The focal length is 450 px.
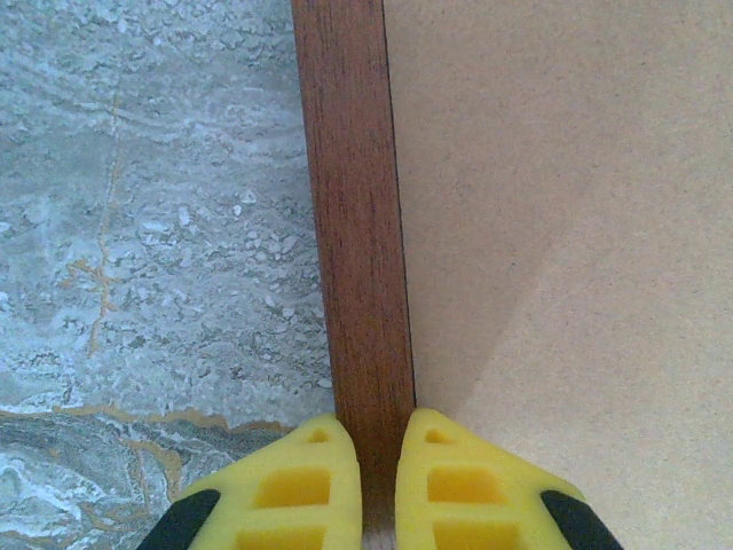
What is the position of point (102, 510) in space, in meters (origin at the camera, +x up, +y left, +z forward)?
(-0.053, 0.061, 0.101)

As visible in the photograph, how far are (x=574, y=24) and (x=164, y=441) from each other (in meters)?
0.126

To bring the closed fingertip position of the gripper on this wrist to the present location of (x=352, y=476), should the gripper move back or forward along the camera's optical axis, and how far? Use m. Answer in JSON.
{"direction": "back", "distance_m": 0.025}

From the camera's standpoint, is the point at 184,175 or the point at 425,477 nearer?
the point at 425,477

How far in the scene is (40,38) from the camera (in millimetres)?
85

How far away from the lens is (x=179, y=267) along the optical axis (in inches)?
3.70

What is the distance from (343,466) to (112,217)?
0.222ft

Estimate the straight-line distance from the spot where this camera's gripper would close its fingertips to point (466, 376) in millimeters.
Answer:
25

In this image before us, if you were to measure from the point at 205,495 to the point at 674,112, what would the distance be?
4.56 inches

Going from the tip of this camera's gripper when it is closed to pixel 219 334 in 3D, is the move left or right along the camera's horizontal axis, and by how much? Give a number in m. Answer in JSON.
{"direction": "left", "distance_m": 0.034}

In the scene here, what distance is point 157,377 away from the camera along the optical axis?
0.097m

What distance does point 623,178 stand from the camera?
0.098 metres

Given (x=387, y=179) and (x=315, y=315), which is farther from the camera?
(x=315, y=315)

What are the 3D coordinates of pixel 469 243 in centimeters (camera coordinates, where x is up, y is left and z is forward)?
(0.7, -2.1, 9.8)

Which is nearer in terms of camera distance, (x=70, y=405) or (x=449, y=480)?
(x=449, y=480)

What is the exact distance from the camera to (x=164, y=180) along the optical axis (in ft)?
0.299

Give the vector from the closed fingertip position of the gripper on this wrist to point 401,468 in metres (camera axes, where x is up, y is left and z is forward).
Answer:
(0.005, -0.003, -0.023)

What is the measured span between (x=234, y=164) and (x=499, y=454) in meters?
0.074

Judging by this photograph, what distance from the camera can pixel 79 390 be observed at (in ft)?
0.316

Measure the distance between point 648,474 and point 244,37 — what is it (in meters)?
0.136

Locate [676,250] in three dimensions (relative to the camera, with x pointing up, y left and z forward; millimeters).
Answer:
(6, -69, 102)

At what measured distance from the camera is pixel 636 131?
9.7 cm

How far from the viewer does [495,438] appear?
10.5cm

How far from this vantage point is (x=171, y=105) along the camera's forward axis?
8.9 centimetres

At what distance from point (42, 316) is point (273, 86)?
6.8cm
